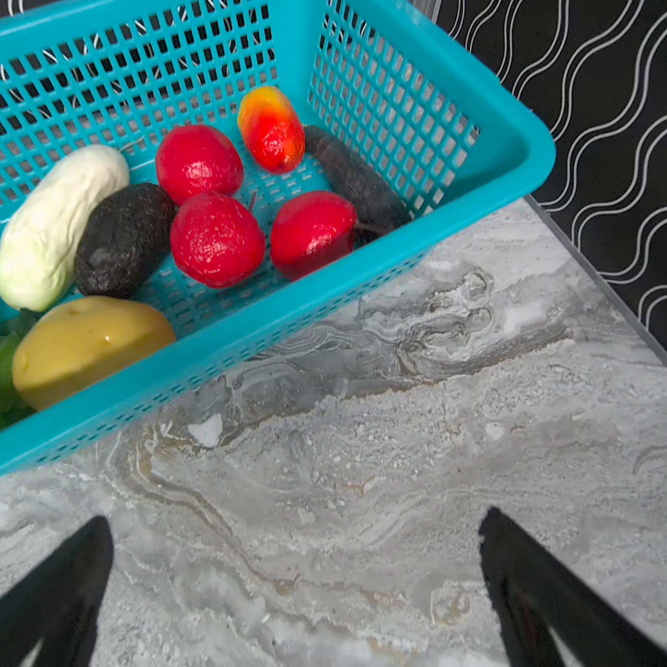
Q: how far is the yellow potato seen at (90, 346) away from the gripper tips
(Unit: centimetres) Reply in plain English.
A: 15.5cm in a straight line.
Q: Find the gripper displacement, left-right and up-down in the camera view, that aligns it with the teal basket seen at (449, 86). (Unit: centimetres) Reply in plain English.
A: The offset is 9.0cm right and 10.5cm up.
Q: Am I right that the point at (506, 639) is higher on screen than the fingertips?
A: No.
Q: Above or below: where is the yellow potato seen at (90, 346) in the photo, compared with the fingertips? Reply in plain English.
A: The yellow potato seen at (90, 346) appears above the fingertips in the photo.
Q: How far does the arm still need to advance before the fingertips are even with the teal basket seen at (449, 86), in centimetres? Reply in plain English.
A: Around 18.9cm forward.
